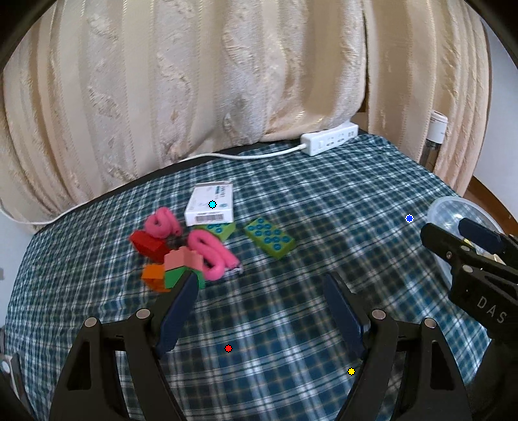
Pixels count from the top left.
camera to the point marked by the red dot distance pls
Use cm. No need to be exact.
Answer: 16 cm
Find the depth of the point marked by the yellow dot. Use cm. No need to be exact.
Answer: 13 cm
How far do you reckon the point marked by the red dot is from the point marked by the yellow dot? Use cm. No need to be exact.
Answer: 12 cm
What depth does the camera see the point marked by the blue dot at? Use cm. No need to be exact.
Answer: 24 cm
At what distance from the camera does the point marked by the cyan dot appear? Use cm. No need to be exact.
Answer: 26 cm
